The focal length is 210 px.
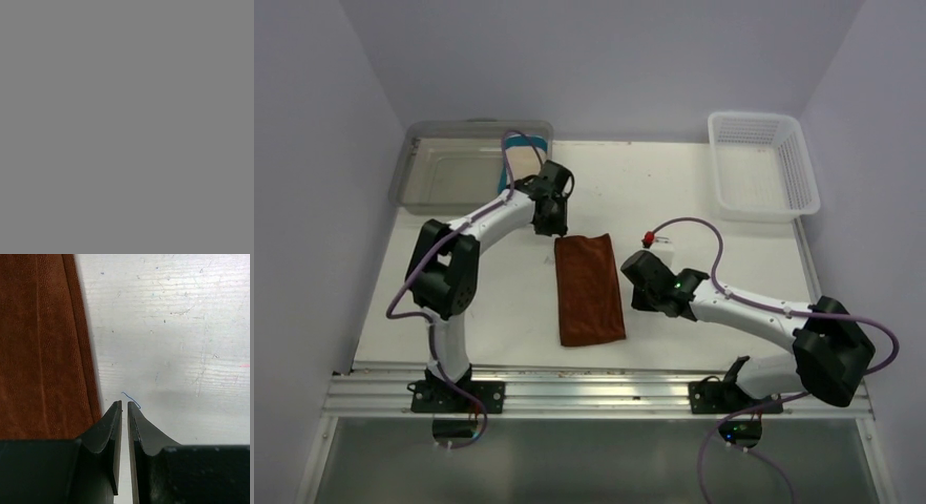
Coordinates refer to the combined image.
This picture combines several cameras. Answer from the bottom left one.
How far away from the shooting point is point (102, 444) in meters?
0.074

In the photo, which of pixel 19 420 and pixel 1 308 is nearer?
pixel 1 308

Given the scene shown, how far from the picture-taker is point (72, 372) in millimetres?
187

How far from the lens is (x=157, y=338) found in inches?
7.06

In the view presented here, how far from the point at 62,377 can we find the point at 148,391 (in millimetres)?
81

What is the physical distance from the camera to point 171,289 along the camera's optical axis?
167 mm

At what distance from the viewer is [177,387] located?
188 mm

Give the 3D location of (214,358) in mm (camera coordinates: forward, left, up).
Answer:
(175, -77, 18)

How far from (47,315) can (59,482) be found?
0.563 feet

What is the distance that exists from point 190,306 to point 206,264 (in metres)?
0.032

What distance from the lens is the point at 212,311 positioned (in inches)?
6.53

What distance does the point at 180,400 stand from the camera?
0.191 meters

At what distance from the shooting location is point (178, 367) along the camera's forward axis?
18.3cm

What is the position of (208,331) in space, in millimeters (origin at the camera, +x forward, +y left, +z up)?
(170, -70, 39)

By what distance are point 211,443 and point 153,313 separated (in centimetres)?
13.4

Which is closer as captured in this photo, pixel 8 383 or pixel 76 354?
pixel 76 354
